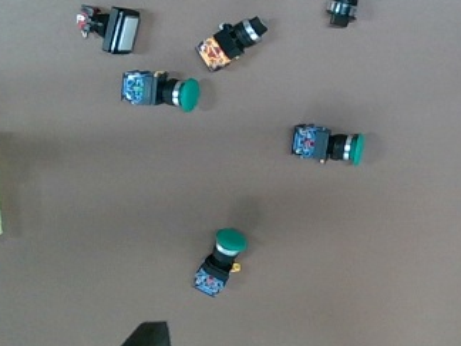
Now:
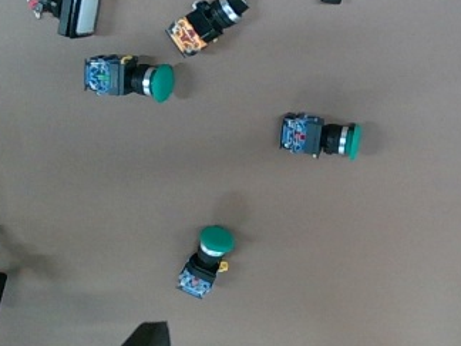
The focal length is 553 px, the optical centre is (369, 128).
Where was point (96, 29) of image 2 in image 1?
[133, 47]
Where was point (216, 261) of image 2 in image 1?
[230, 261]
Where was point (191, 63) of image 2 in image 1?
[215, 78]
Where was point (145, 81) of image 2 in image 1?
[175, 93]
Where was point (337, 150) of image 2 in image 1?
[343, 156]
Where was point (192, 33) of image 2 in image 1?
[218, 50]
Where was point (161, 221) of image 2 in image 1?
[181, 224]
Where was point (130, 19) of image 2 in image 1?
[164, 39]
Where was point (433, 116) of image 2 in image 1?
[428, 127]
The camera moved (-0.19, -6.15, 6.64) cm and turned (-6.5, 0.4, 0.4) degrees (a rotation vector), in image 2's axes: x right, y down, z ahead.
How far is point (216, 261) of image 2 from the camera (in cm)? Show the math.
Same point in image 1: (230, 261)
Lens distortion: small
Corrected for the turn = (230, 261) rotated by (6.5, -0.4, -0.4) degrees = (229, 197)
Parallax in y = 197 - 261 = -64 px
Pixels from centre = 197 - 128 = 69 px
Depth = (focal length * move down - pixels from centre * move ahead) / parallax = (553 * (-6.15) - 69 * 6.64) / (-64) = (-3400.95 - 458.16) / (-64) = -3859.11 / (-64) = 60.3 cm
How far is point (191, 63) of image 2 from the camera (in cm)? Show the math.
Same point in image 1: (215, 78)
Lens distortion: small
Corrected for the turn = (215, 78) rotated by (6.5, -0.4, -0.4) degrees = (208, 15)
Parallax in y = 15 - 63 = -48 px
Pixels from centre = 15 - 128 = -113 px
Depth = (focal length * move down - pixels from centre * move ahead) / parallax = (553 * (-6.15) - (-113) * 6.64) / (-48) = (-3400.95 - (-750.32)) / (-48) = -2650.63 / (-48) = 55.2 cm
